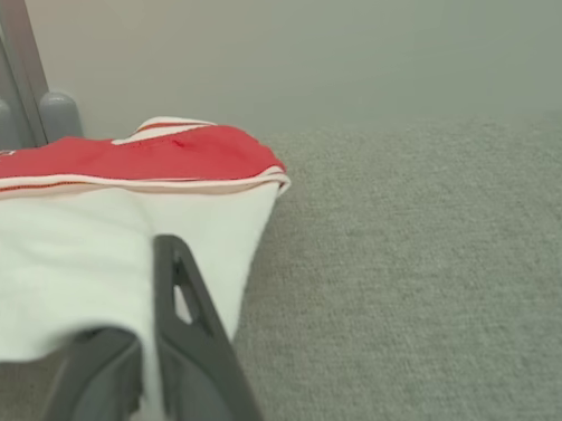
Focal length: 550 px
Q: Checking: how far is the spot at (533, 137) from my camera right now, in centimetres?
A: The spot at (533, 137) sits about 30.1 cm away.
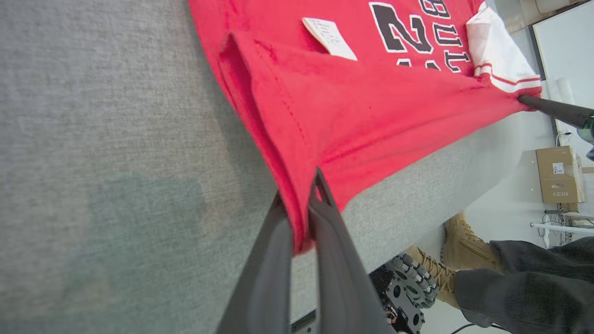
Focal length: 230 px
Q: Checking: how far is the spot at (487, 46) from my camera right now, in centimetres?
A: The spot at (487, 46) sits about 26.7 cm away.
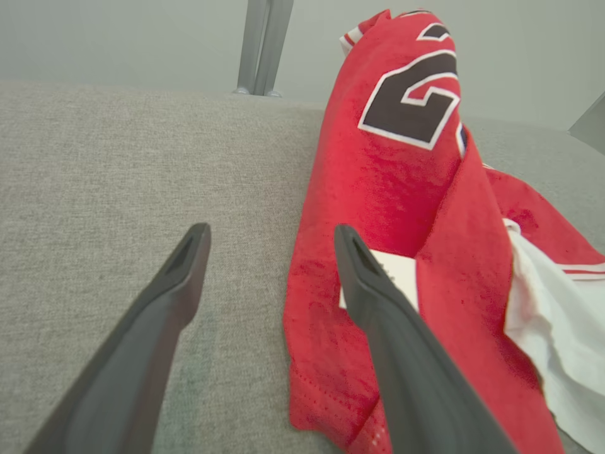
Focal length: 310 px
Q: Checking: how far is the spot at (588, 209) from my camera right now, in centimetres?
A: The spot at (588, 209) sits about 33.3 cm away.
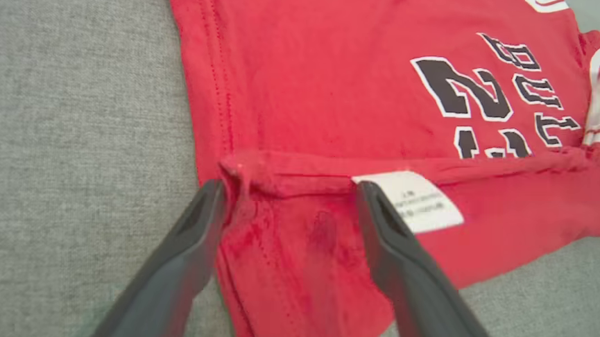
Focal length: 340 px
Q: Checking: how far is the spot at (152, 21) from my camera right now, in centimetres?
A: The spot at (152, 21) sits about 14.4 cm away.
